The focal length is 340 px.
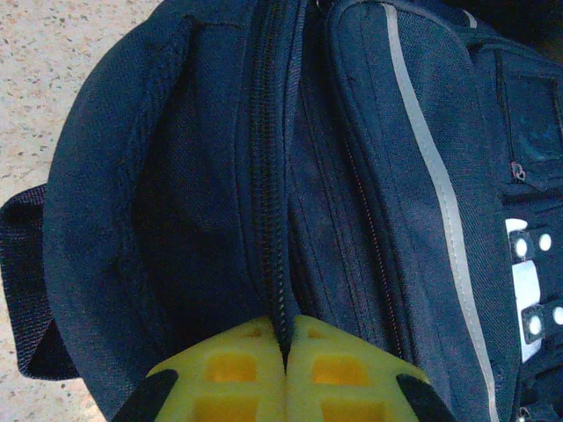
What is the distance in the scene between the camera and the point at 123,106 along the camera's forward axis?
9.8cm

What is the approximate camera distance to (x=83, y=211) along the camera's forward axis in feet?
0.290

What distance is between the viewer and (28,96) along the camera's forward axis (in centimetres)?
19.1

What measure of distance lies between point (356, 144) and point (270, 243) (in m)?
0.062

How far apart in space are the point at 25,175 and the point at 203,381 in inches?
7.11

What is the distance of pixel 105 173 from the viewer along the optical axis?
92 millimetres

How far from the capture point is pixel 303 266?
0.111 m

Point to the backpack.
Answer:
(176, 176)

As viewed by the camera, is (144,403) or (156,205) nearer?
(144,403)

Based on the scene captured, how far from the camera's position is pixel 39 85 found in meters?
0.194

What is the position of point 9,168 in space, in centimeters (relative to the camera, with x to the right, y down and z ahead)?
(-14.5, -2.3, 18.1)

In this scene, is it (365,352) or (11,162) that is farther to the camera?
(11,162)

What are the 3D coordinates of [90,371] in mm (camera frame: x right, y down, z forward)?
(-49, 42, 87)

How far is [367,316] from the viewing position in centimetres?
11.7

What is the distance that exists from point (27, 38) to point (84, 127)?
0.159m

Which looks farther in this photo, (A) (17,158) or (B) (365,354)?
(A) (17,158)

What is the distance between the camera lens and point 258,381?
0.061 m

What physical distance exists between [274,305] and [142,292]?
3.8 cm
